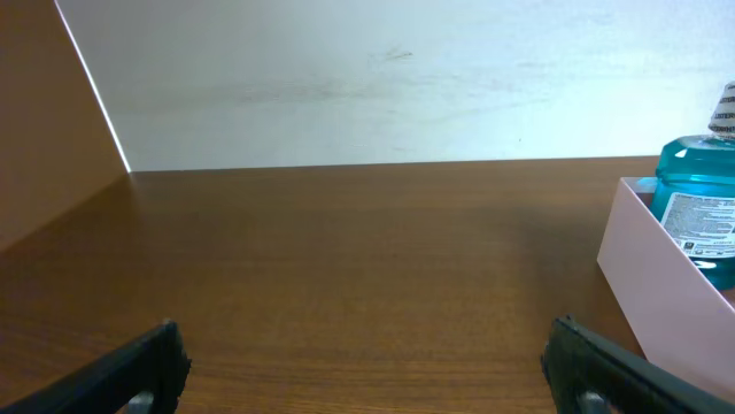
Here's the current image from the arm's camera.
Question: Sideways distance, fingertips to the box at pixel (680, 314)? [inches] Return JSON. Count right as positive.
Answer: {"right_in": 7.8}

Question: what sideways move puts the gripper in line with the white cap? [inches] Return JSON. Positive means right.
Answer: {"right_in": 9.8}

Question: Need the left-right offset of the teal mouthwash bottle wrt the fingertips. [inches] Return JSON. Count right as positive.
Answer: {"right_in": 9.9}

Question: I want to know how far the teal mouthwash bottle is from the camera. [inches] Return JSON.
Answer: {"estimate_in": 11.2}

Question: What forward distance along the tool axis separates the fingertips from the white cap? [inches] Return JSON.
Answer: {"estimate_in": 7.5}

